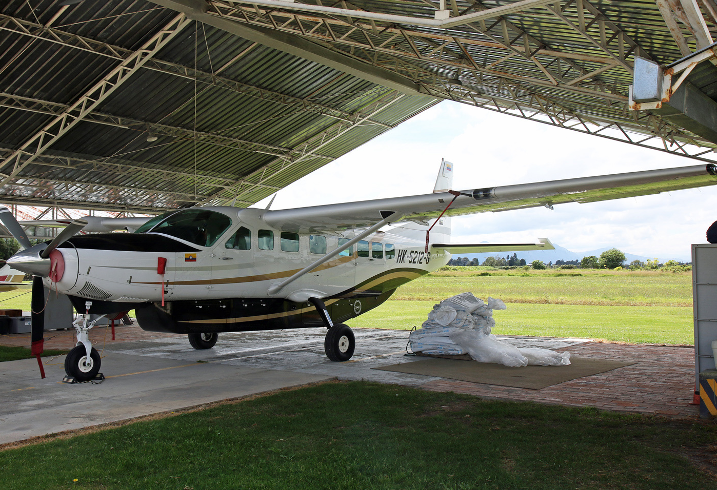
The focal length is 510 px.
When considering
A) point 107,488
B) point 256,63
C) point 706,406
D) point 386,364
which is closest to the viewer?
point 107,488

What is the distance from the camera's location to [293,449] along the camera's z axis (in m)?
4.82

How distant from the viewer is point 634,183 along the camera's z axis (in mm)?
7497

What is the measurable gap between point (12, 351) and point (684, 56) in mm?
13446

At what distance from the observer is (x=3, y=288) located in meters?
19.4

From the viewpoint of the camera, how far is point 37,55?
547 inches

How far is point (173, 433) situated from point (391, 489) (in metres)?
2.63

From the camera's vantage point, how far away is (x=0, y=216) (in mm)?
8270

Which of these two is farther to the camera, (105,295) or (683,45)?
(105,295)

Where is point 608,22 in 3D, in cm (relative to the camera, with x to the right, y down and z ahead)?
(373, -332, 768)

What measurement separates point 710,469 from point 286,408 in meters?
4.37

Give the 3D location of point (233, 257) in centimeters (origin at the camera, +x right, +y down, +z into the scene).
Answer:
(-233, 23, 955)

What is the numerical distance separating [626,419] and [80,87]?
649 inches

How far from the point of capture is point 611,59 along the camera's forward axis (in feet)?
28.9

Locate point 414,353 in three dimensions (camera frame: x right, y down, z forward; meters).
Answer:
(1.20, 2.35, 11.01)

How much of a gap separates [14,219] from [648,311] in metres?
27.0

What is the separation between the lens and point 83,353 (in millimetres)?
8351

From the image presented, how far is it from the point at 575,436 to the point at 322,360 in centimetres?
631

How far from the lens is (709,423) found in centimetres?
550

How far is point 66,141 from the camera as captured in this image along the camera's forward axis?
17.7 meters

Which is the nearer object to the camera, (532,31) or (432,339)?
(532,31)

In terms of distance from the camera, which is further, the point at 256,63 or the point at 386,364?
the point at 256,63

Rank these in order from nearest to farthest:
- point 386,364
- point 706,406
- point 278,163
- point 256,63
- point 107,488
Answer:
point 107,488 < point 706,406 < point 386,364 < point 256,63 < point 278,163
